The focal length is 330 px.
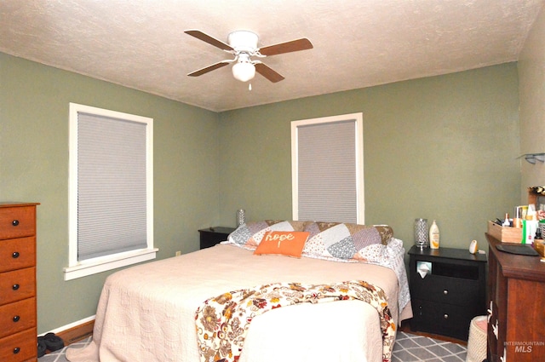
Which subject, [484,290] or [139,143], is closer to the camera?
[484,290]

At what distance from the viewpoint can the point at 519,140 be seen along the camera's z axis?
3072 mm

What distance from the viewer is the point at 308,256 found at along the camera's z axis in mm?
3322

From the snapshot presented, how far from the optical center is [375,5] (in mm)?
2066

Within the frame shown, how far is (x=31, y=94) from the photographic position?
115 inches

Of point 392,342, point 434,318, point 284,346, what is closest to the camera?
point 284,346

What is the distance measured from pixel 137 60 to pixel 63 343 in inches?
102

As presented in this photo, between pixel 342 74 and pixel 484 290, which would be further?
pixel 342 74

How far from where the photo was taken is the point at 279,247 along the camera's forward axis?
3426 mm

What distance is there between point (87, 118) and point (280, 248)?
7.80 ft

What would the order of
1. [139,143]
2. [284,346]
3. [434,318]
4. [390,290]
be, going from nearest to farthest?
[284,346]
[390,290]
[434,318]
[139,143]

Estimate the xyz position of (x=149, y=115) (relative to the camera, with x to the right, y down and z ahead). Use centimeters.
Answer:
(-148, -79, 397)

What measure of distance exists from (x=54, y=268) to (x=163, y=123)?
6.50 ft

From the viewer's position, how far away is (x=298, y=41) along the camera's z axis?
2027mm

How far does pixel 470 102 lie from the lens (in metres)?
3.31

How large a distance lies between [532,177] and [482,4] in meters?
1.35

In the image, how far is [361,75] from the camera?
11.2ft

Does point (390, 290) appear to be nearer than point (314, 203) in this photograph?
Yes

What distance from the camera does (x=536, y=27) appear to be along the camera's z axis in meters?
2.21

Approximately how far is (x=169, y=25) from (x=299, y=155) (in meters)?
2.40

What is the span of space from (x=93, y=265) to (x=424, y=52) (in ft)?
12.2

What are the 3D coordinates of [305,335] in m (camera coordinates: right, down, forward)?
(0.17, 0.81, 1.73)

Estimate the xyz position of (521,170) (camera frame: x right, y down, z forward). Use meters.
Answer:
(2.30, -0.09, 3.05)
